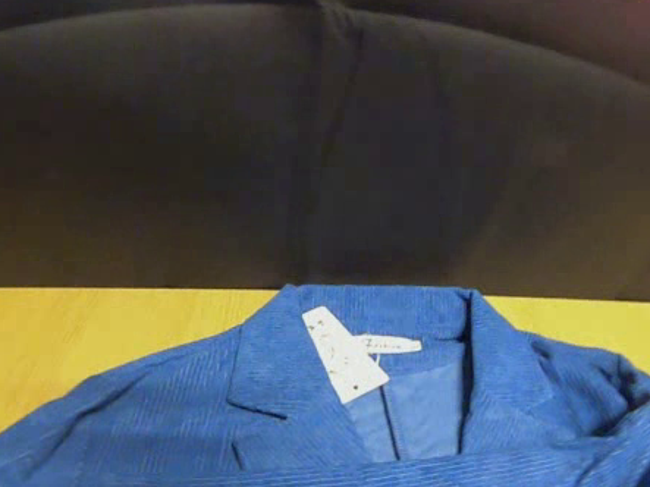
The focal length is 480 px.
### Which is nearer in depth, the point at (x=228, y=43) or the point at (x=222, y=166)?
the point at (x=228, y=43)

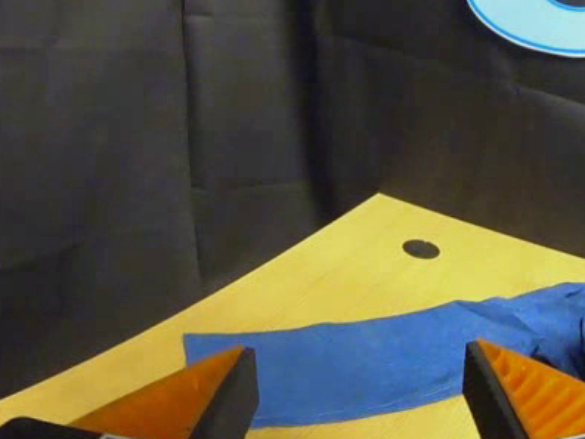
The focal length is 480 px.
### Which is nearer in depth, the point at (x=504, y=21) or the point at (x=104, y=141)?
the point at (x=504, y=21)

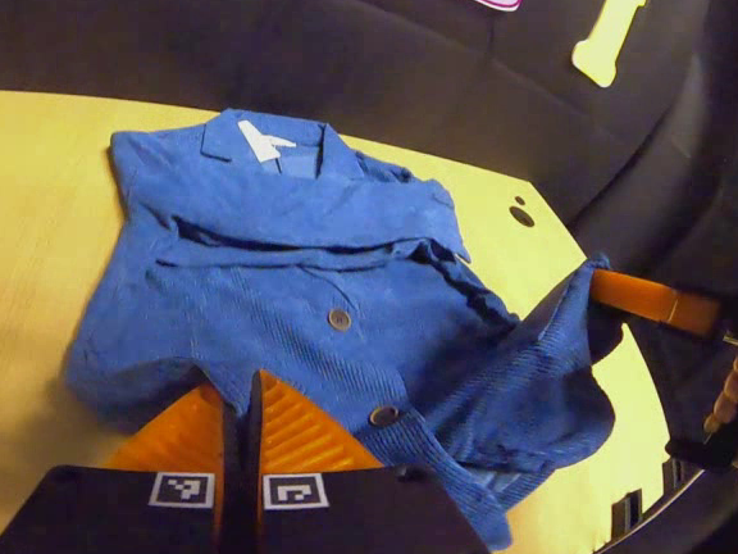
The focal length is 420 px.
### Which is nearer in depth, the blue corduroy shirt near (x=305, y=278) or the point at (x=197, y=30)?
the blue corduroy shirt near (x=305, y=278)

